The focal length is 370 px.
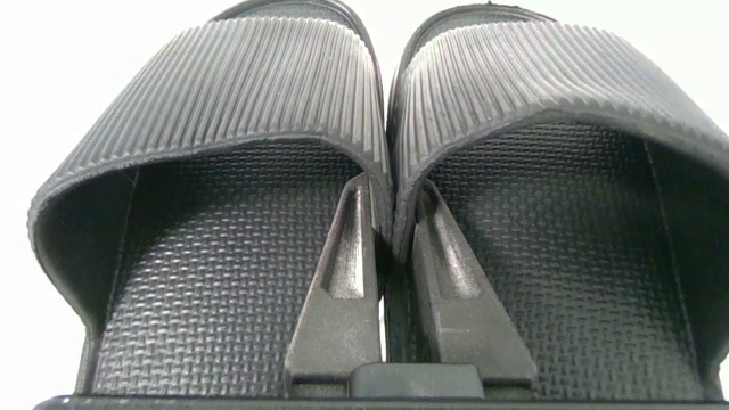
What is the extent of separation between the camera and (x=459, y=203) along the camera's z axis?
0.379 ft

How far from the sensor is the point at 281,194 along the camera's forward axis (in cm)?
12.0

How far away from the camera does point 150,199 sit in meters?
0.12

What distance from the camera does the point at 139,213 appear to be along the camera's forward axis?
11.3 cm

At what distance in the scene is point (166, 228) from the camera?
0.361 ft

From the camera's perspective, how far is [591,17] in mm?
327

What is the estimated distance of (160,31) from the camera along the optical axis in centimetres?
29.8

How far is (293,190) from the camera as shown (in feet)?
0.40
